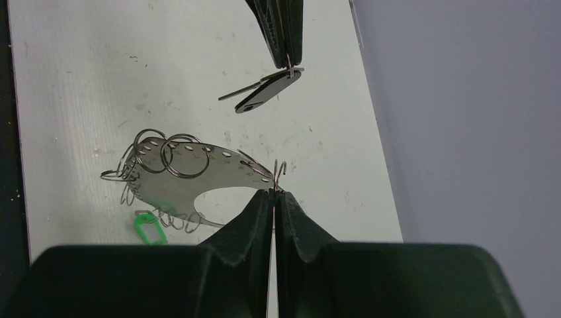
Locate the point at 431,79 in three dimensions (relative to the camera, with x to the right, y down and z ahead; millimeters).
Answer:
(368, -190, 688)

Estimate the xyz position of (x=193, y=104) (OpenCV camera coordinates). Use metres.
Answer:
(-0.114, -0.072, 0.384)

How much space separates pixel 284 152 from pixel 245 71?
0.474 feet

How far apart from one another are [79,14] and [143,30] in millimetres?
68

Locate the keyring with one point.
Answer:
(193,176)

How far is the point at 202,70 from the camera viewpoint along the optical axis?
15.96 inches

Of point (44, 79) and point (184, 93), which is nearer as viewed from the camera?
point (44, 79)

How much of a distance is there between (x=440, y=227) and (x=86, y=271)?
799 mm

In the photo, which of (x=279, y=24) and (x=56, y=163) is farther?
(x=56, y=163)

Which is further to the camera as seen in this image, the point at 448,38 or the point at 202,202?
the point at 448,38

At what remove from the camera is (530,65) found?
55.2 centimetres

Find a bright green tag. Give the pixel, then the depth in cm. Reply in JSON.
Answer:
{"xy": [149, 226], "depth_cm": 31.2}

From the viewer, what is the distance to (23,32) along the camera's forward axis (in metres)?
0.27

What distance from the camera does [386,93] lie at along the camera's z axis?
77.2 centimetres

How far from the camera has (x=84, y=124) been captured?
0.952 ft

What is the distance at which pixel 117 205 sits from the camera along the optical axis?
0.30 metres

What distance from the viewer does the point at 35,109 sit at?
26.5cm

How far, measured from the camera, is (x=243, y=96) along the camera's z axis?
0.45 meters

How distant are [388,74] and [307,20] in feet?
0.93
